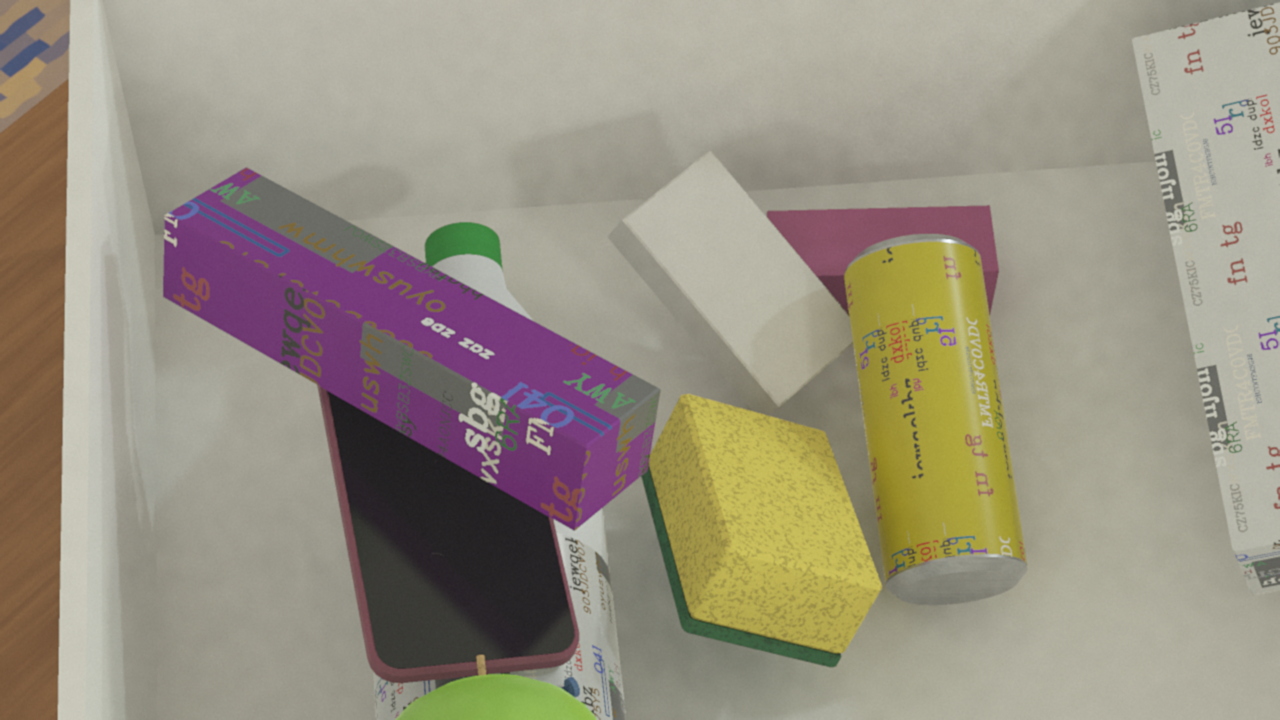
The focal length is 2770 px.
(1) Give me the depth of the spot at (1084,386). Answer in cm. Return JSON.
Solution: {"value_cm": 111.5}
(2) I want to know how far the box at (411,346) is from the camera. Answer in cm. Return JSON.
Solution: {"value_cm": 92.8}
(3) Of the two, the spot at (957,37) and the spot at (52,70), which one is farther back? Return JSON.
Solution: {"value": "spot at (52,70)"}
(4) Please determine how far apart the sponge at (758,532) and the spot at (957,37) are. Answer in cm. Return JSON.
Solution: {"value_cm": 23.8}
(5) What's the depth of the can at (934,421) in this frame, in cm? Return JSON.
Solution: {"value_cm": 102.5}
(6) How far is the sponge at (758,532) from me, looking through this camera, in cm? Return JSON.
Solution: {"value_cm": 97.9}
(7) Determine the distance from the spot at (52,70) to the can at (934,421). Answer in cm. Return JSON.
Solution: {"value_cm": 140.7}
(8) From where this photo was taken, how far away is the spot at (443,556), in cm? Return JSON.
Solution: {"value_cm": 95.2}
